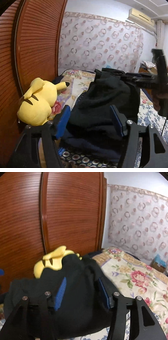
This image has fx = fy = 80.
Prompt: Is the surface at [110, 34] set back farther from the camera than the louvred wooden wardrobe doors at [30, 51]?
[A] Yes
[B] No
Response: [A] Yes

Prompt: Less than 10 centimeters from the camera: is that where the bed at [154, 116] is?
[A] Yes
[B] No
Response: [B] No

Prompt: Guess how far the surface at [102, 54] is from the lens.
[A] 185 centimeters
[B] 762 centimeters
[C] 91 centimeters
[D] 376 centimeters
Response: [A] 185 centimeters

